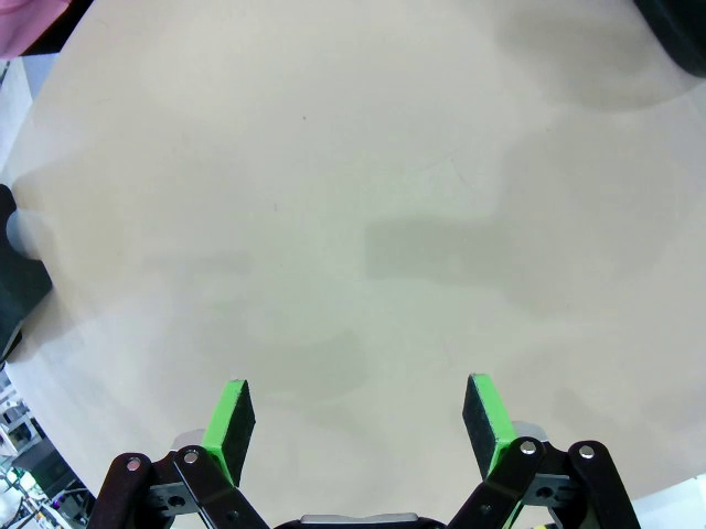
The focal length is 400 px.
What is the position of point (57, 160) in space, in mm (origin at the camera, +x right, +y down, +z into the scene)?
(-298, -114, 314)

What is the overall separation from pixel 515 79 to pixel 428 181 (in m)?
0.07

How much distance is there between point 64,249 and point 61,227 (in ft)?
0.08

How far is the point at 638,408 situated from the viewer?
21.1cm

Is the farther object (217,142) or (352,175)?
(217,142)

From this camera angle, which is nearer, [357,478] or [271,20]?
[271,20]

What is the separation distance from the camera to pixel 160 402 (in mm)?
381

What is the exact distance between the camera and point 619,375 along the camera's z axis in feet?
0.69

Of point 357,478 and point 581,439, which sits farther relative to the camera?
point 357,478

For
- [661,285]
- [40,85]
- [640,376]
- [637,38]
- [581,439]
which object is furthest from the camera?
[40,85]

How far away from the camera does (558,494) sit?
8.1 cm

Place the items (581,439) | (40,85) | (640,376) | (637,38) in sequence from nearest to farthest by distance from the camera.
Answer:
(637,38) < (640,376) < (581,439) < (40,85)

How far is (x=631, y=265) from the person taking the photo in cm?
18.6

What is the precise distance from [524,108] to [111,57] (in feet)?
1.01

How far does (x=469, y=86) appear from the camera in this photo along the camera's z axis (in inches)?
7.32

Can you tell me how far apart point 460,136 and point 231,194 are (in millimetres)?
153

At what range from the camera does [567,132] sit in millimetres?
177

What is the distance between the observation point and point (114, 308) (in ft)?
1.15

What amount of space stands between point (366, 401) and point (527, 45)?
0.25 metres

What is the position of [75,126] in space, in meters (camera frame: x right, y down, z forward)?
(-0.258, -0.137, 0.290)

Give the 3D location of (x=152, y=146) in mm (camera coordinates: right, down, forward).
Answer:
(-151, -96, 266)

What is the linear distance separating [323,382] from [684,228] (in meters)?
0.26

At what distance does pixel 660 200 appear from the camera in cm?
16.8
